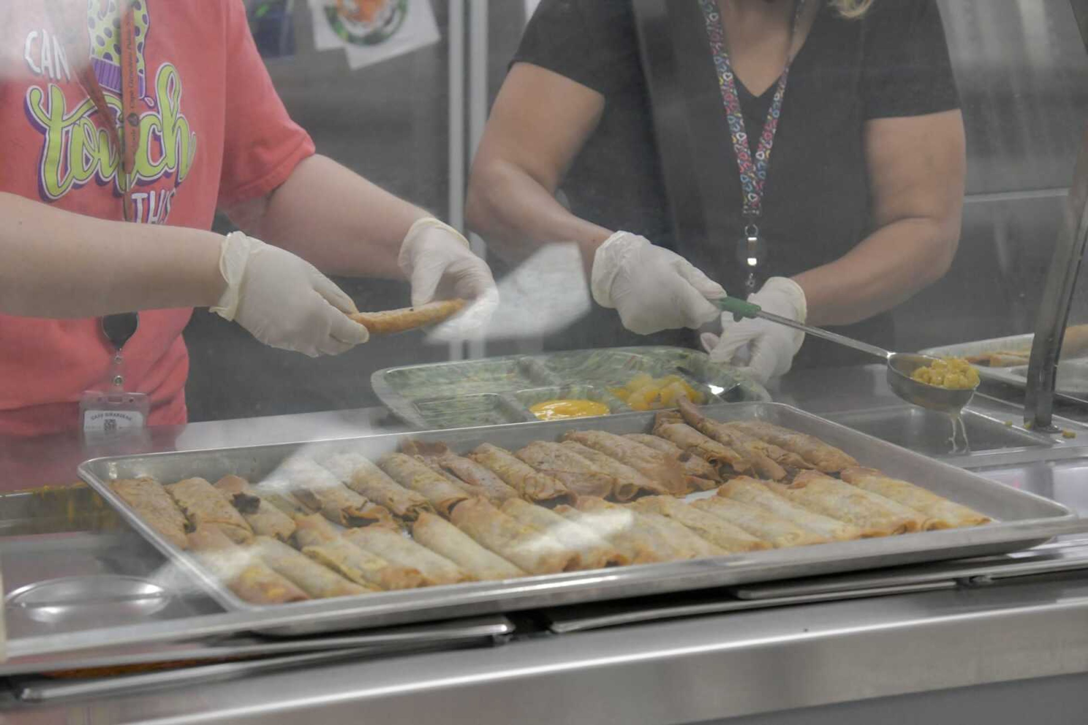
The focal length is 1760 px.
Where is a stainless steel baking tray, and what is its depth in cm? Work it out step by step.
Position in the image: (635, 578)
Opposite edges: (133, 525), (1085, 525)
Apparent span = 1085 - 133 = 952 px
Real span ≈ 69.7 cm
Distance = focal length * real span / apparent span = 1760 * 69.7 / 952 = 128.9 cm
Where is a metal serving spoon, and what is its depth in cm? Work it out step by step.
Position in the image: (890, 358)
Opposite edges: (716, 300), (968, 402)
Apparent span = sqrt((968 - 716)^2 + (402 - 300)^2) = 272 px
Real span ≈ 24.7 cm
Distance = focal length * real span / apparent span = 1760 * 24.7 / 272 = 159.8 cm
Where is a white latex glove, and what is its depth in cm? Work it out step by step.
Position in the image: (284, 300)
Opposite edges: (219, 257), (357, 344)
Apparent span = sqrt((357 - 219)^2 + (344 - 257)^2) = 163 px
Real span ≈ 12.7 cm
Distance = focal length * real span / apparent span = 1760 * 12.7 / 163 = 137.1 cm
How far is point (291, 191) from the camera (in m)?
1.384
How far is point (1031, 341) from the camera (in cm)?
165.9
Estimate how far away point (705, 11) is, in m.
1.531
